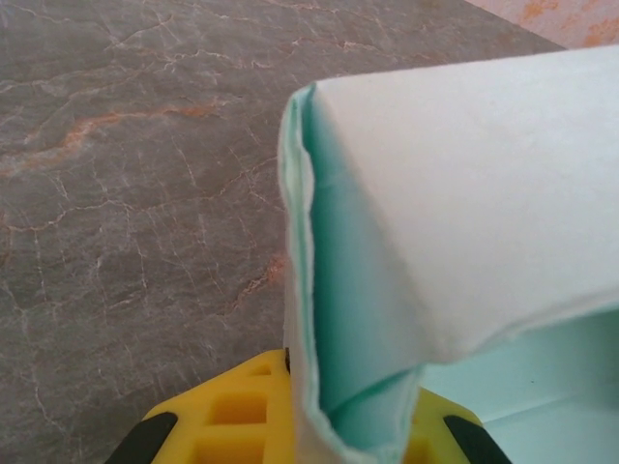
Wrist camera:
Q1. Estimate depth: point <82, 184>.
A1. 6.6 inches from the camera.

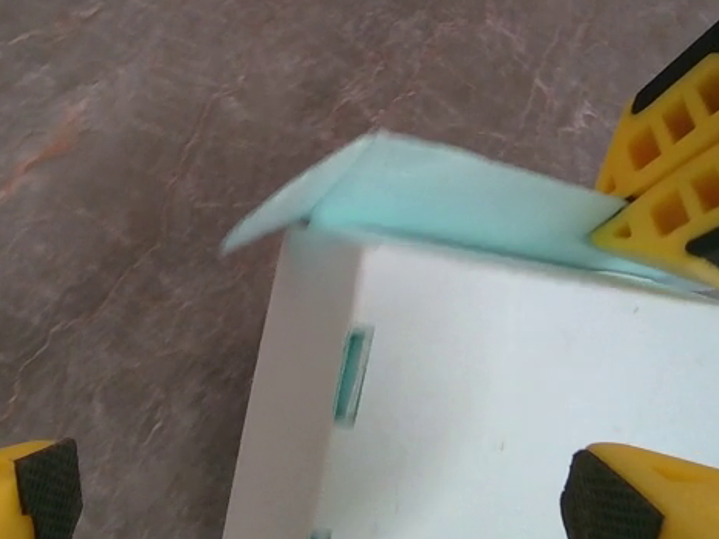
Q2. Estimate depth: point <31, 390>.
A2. 7.2 inches from the camera.

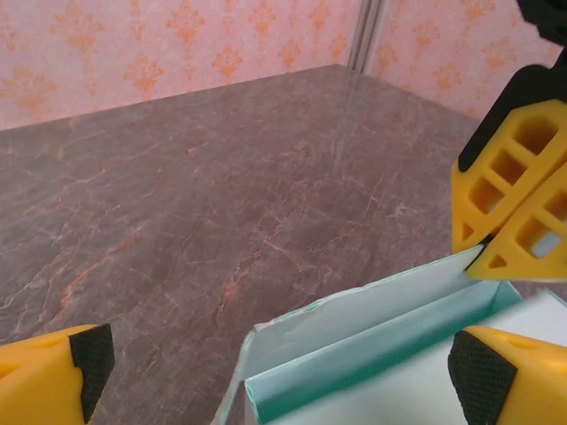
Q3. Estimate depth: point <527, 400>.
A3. 2.6 inches from the camera.

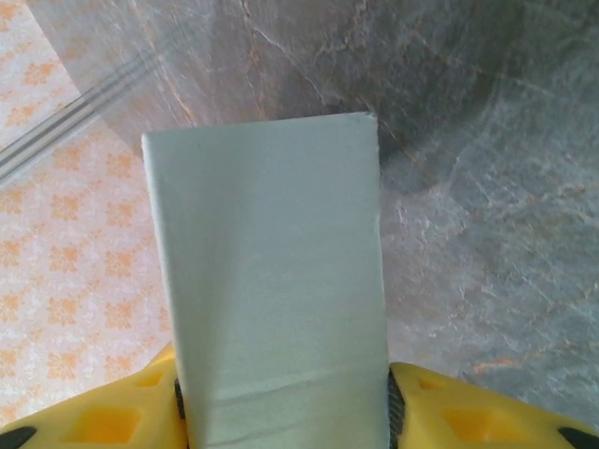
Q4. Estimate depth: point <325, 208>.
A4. 3.0 inches from the camera.

